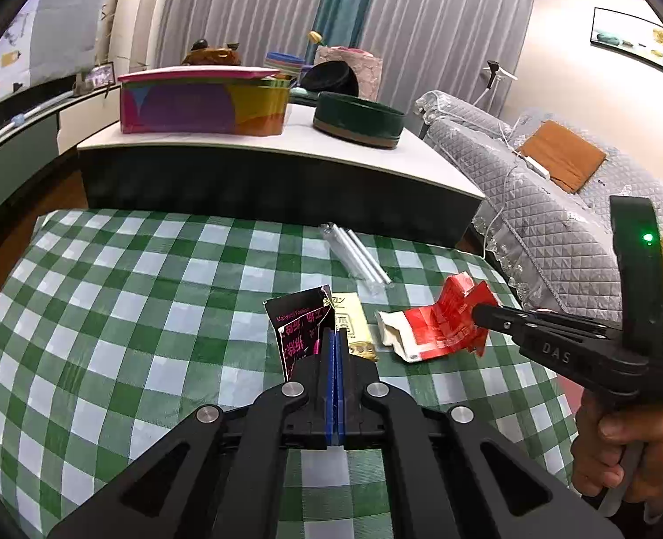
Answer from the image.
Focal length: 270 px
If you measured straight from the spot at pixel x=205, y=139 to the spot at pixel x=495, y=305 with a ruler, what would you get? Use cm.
They're about 34.2 centimeters apart.

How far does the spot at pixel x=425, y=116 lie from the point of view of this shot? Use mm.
Approximately 1426 millimeters.

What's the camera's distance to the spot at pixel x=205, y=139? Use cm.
Roughly 26.7 centimeters from the viewpoint.

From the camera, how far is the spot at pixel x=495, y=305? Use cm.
I'd say 18.5 centimeters.

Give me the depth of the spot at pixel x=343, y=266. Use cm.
Around 30.6 centimeters.

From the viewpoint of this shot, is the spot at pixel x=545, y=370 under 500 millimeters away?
Yes

